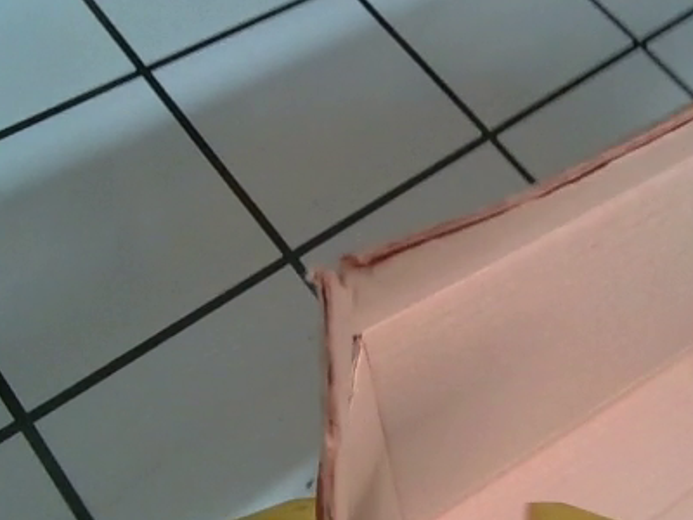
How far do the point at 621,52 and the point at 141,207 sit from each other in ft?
0.740

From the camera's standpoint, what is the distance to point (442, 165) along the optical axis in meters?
0.277

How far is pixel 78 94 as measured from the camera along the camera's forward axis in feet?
0.904

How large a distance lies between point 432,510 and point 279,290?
9.2 centimetres

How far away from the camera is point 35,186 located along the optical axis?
0.256 m

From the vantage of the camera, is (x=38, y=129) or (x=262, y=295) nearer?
(x=262, y=295)

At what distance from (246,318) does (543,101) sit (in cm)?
16.0

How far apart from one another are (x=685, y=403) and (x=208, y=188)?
0.629 ft

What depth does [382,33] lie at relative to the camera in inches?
11.96

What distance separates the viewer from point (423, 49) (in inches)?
11.88

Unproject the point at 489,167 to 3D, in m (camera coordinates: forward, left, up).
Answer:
(0.277, -0.059, 0.038)

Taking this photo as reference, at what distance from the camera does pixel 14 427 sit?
0.219 m

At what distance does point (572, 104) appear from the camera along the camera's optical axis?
29.6 cm

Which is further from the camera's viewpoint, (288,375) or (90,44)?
(90,44)

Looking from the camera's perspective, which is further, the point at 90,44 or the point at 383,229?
the point at 90,44

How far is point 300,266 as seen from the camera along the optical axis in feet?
0.823

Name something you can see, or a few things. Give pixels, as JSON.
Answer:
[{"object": "box", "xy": [610, 299]}]

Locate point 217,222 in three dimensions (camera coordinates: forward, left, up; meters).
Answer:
(0.256, 0.046, 0.013)
